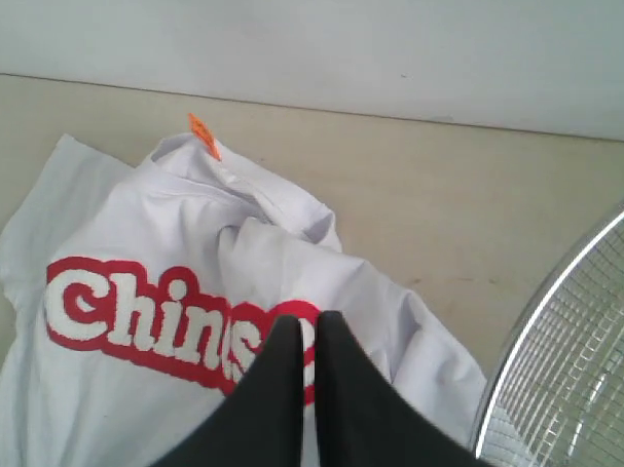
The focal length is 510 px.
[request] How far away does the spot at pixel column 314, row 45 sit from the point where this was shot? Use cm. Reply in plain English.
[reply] The distance from the camera to the spot at pixel column 314, row 45 is 32.5 cm.
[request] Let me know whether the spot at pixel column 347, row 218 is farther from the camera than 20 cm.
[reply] yes
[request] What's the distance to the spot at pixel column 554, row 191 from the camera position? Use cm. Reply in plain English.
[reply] Looking through the camera, the spot at pixel column 554, row 191 is about 33.0 cm away.
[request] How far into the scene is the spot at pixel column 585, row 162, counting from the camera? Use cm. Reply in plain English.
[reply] The spot at pixel column 585, row 162 has a depth from the camera of 32.7 cm.
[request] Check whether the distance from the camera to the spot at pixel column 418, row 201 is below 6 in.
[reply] no
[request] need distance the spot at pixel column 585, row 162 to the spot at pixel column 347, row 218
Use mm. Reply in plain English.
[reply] The actual distance between the spot at pixel column 585, row 162 and the spot at pixel column 347, row 218 is close to 162 mm.
